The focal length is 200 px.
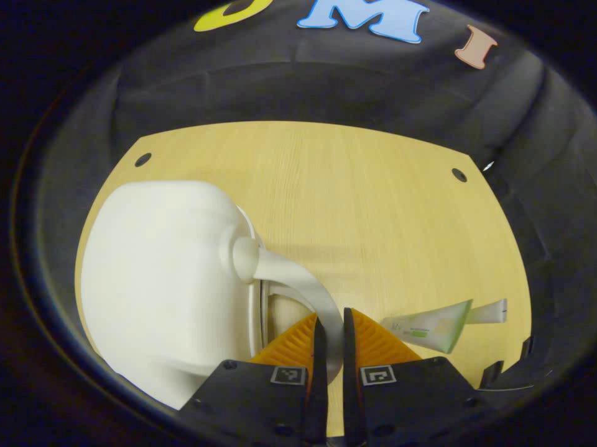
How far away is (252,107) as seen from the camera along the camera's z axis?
0.66m

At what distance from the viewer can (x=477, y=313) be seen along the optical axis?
0.17 metres

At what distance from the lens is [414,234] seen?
349mm

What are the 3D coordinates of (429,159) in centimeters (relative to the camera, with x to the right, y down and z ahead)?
(40.0, -23.9, 49.6)

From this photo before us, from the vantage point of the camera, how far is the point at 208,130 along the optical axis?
1.723ft

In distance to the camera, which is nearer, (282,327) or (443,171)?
(282,327)

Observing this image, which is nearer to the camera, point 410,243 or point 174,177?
point 410,243

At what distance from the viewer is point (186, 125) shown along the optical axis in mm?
720

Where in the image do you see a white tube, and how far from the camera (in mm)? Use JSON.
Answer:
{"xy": [487, 310], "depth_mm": 154}

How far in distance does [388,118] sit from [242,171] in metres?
0.64

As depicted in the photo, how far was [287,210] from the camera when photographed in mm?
373

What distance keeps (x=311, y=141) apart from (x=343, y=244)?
335 mm

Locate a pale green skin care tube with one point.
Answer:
(435,321)

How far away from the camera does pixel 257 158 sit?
0.45 metres

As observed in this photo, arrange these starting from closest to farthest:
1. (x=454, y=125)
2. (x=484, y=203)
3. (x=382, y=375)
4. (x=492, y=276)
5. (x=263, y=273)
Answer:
(x=382, y=375) < (x=263, y=273) < (x=492, y=276) < (x=484, y=203) < (x=454, y=125)

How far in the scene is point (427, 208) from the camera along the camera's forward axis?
0.39m

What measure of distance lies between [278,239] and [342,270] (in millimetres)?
123

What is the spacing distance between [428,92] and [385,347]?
2.915ft

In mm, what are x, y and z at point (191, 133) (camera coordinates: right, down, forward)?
(-367, -331, 523)

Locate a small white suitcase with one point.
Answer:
[167, 285]

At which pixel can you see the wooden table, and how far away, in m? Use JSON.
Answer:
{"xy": [360, 186], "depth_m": 0.412}
